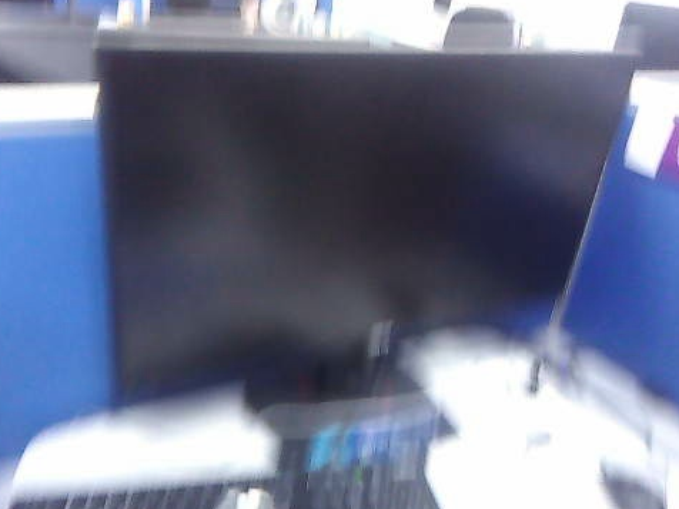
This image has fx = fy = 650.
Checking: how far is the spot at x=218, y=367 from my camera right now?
That's 680 millimeters.
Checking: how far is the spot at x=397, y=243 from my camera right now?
That's 717 millimeters.
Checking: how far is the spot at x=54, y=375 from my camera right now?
That's 748 millimeters.
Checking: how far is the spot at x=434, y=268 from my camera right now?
That's 764 millimeters.
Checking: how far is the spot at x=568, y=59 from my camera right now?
That's 709 millimeters.
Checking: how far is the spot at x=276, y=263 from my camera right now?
That's 651 millimeters.
